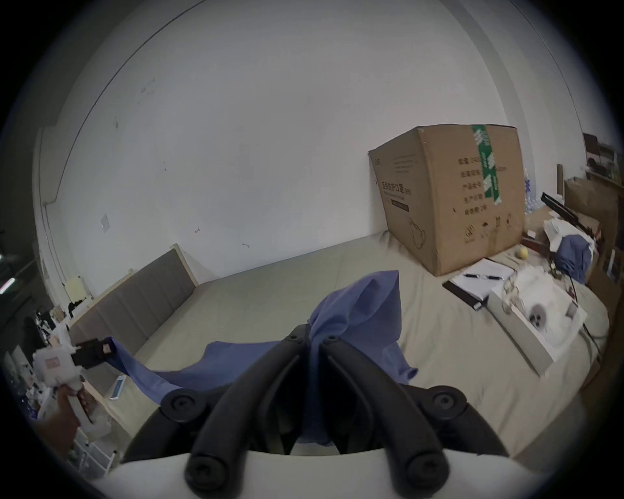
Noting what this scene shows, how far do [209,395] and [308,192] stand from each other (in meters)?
1.09

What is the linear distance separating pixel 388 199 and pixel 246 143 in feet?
2.94

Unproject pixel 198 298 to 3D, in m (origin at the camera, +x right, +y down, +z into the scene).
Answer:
(-0.752, 0.323, 1.049)

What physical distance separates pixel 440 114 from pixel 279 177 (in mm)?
1166

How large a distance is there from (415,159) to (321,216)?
69.7 cm

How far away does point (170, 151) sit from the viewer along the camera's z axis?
96.5 cm

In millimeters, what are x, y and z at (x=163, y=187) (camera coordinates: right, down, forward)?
(-1133, -474, 1066)

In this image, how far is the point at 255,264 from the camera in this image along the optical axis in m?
1.25

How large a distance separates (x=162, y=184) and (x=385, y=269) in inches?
62.46

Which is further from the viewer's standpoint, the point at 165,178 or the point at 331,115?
the point at 165,178

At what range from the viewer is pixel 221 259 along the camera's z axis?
125.5 cm

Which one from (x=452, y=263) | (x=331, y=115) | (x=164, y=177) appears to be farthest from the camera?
(x=164, y=177)

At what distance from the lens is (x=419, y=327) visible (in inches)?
15.84

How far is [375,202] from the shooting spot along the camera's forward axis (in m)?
1.06

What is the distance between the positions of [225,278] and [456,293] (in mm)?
1334

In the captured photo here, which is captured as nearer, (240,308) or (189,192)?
(240,308)

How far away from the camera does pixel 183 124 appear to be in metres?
0.89

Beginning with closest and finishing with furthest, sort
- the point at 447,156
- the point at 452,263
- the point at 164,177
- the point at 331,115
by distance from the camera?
1. the point at 447,156
2. the point at 452,263
3. the point at 331,115
4. the point at 164,177

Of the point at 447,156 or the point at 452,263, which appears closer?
the point at 447,156

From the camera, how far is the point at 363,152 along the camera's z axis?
95.8 cm

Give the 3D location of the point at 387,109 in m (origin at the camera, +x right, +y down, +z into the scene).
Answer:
(0.451, -0.841, 0.837)

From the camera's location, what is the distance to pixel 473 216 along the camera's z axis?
0.46 meters

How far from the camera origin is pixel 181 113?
0.86 meters
